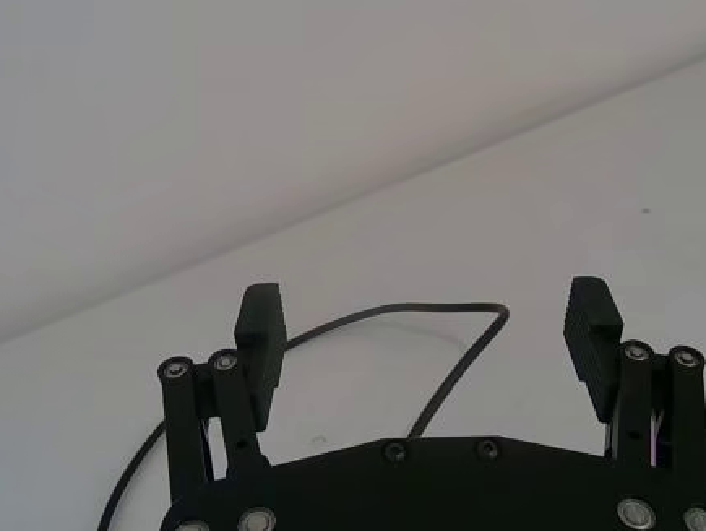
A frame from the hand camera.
1. If I'm looking through this camera, how far away is the spot at pixel (599, 507)? [m]
0.099
2. How far from the camera would you say the spot at pixel (461, 484) is? [m]
0.105
3. Depth of the spot at pixel (75, 5) from the viewer? [m]
0.426
4. From where this photo was taken, how far away is the spot at pixel (643, 189)? [m]
0.447
5. Quick one: the spot at pixel (13, 38) or the spot at pixel (408, 137), which is farther out from the camera?
spot at pixel (408, 137)
6. Distance of the spot at pixel (75, 5) relative to the spot at pixel (599, 507)? [m]
0.443
7. What is the direct line distance between the spot at pixel (112, 380) and the spot at pixel (461, 484)? [m]
0.383
8. Tell me how far into the scene the spot at pixel (112, 380) sits, measured from the camera. [m]
0.441
